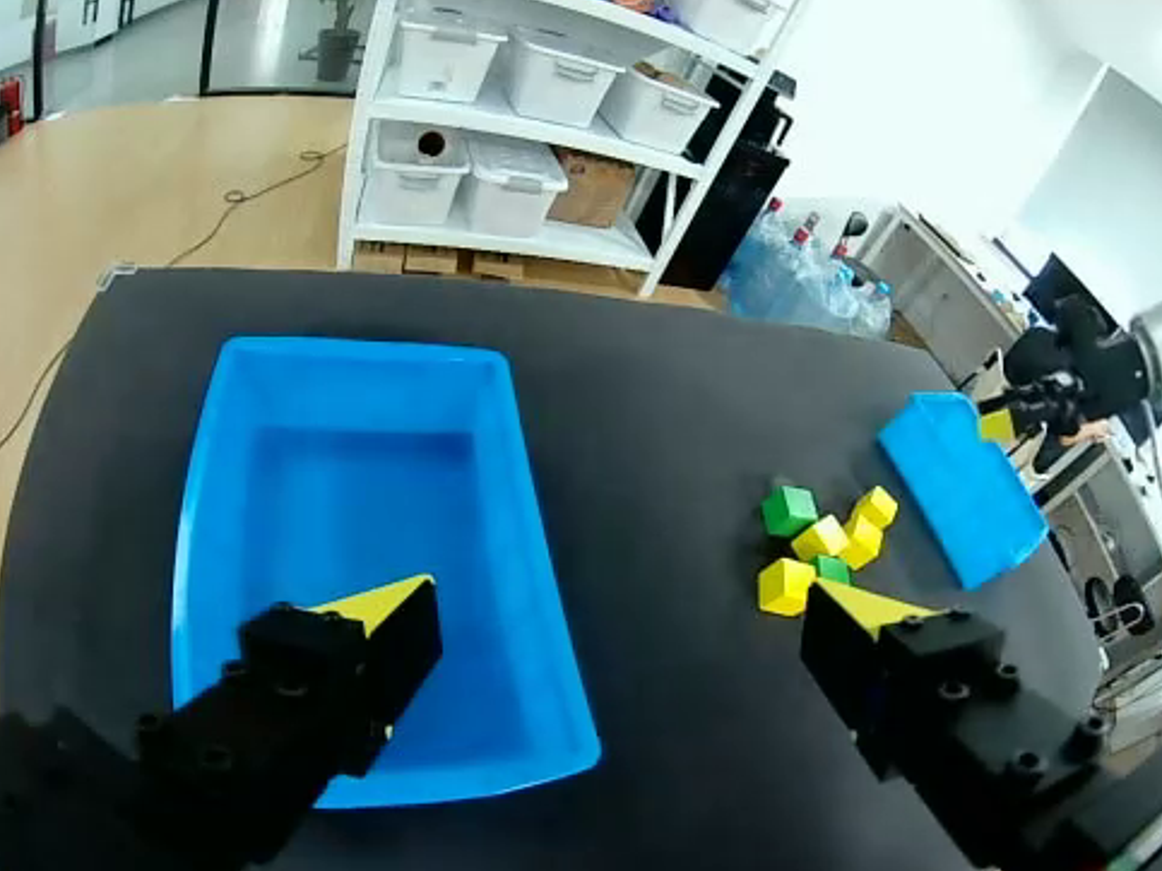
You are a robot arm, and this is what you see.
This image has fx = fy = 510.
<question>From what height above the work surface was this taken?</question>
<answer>27.4 cm.</answer>
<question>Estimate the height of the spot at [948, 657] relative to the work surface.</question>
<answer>22.7 cm.</answer>
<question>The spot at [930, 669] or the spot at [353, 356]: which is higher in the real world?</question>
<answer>The spot at [930, 669].</answer>
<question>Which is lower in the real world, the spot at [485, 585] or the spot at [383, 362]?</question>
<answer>The spot at [485, 585].</answer>
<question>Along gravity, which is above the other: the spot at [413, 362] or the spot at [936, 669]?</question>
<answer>The spot at [936, 669].</answer>
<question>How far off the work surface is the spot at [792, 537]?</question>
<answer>0.0 cm.</answer>
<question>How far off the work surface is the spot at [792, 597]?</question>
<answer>2.4 cm.</answer>
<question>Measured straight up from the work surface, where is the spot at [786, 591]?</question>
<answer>2.5 cm.</answer>
